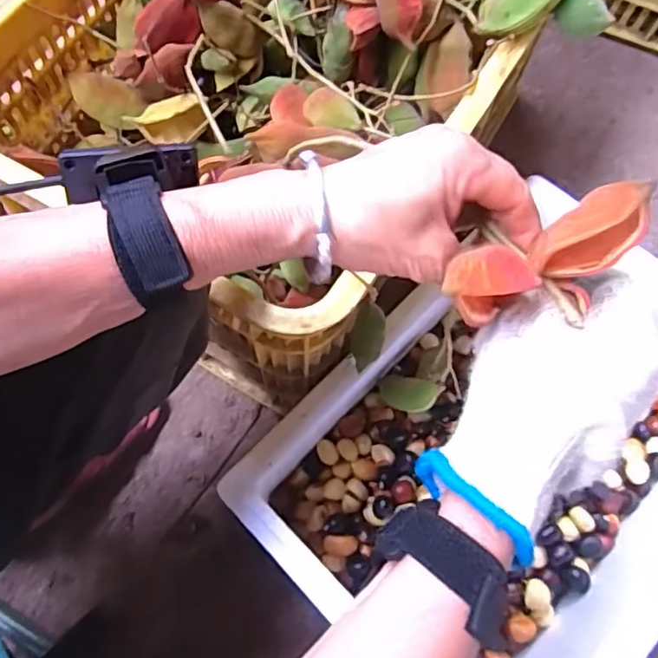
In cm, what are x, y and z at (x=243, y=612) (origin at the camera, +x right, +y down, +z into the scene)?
(-8.7, 28.0, 59.3)

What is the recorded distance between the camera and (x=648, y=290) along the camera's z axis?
505 millimetres

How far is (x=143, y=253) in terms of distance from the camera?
24.7 cm

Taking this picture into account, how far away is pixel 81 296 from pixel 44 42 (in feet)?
1.358

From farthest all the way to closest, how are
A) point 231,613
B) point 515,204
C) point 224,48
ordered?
1. point 231,613
2. point 224,48
3. point 515,204

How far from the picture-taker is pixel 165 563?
0.617 meters

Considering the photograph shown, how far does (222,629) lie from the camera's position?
586 mm

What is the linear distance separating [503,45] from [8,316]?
16.70 inches

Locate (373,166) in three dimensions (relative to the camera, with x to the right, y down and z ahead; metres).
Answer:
(0.020, -0.075, 0.269)

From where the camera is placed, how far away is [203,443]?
66.3 centimetres

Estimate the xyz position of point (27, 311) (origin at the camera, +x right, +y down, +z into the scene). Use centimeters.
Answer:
(-13.4, -0.8, 25.0)

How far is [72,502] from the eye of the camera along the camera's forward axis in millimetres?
633

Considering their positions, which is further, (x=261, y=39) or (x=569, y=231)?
(x=261, y=39)

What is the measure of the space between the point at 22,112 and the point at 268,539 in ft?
1.501

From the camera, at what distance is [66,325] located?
0.859 ft

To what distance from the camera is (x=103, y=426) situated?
1.130 feet

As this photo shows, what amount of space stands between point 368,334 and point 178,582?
34.7cm

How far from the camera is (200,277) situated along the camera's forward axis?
27.4cm

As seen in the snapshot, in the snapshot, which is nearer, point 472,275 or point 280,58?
point 472,275

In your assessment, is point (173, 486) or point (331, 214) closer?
point (331, 214)

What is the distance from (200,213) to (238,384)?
0.442 meters

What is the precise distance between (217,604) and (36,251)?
1.552 feet

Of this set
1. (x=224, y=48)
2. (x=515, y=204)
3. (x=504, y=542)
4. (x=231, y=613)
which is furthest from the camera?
(x=231, y=613)
